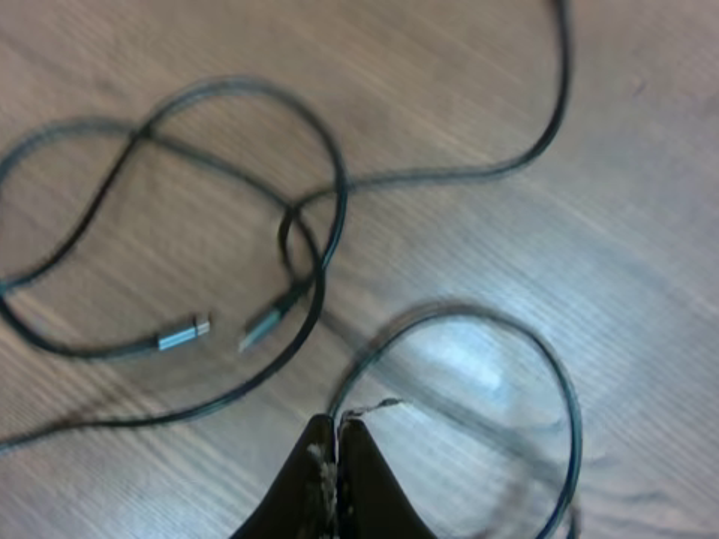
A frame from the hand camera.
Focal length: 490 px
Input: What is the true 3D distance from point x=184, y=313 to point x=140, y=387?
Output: It's about 5 cm.
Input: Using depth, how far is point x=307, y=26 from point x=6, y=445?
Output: roughly 28 cm
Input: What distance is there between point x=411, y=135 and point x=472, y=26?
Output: I get 7 cm.
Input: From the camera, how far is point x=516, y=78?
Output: Point x=516, y=78 sits about 26 cm away.
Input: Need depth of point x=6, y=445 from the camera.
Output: I'd estimate 26 cm.
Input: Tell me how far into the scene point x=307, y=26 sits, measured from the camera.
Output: Somewhere near 27 cm.
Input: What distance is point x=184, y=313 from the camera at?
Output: Roughly 26 cm.
